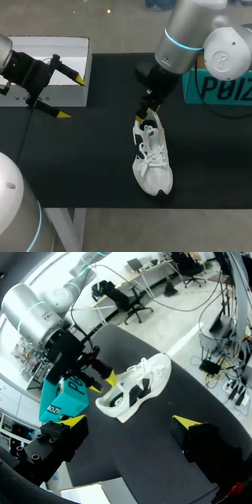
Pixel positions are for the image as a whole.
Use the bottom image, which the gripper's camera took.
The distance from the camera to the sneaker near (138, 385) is 0.36 m.
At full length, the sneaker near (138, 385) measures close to 0.28 m.
